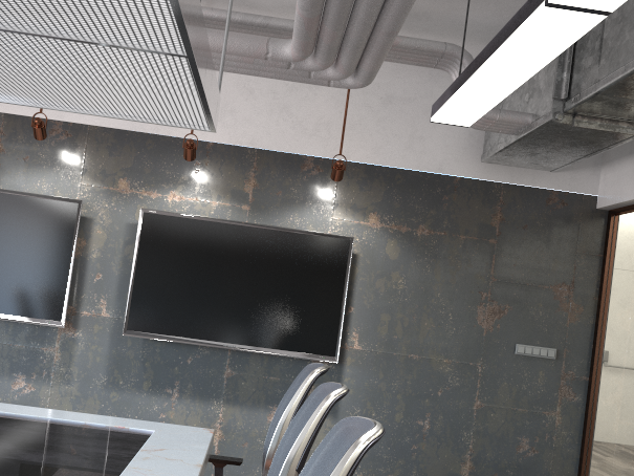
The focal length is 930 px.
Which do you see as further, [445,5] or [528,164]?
[528,164]

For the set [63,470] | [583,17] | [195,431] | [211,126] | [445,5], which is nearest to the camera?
[583,17]

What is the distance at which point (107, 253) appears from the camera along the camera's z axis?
7.03 m

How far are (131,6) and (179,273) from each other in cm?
405

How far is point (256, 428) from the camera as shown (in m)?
7.02

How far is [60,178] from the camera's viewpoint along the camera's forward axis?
23.1ft

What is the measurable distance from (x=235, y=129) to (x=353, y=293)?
1548 millimetres

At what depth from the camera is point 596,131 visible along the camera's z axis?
5.63 m

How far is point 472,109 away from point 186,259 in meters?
3.11

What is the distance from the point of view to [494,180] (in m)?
7.24

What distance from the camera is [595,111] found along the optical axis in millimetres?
5129

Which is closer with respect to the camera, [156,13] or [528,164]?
[156,13]

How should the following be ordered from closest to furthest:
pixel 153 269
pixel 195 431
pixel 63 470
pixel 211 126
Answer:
pixel 63 470 → pixel 195 431 → pixel 211 126 → pixel 153 269

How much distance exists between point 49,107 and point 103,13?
6.83ft

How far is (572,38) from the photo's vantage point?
10.5 ft

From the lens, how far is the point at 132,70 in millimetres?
3974

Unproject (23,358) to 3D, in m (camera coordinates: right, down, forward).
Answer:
(-2.20, 0.90, 6.94)

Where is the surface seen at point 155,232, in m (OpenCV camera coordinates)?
(-1.20, -0.04, 6.93)

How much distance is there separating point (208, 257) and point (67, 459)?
142 inches

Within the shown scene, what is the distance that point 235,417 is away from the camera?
701 cm

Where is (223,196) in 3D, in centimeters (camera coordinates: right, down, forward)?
(-71, -32, 711)

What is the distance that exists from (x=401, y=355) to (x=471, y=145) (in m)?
1.72

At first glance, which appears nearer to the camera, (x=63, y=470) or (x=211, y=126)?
(x=63, y=470)
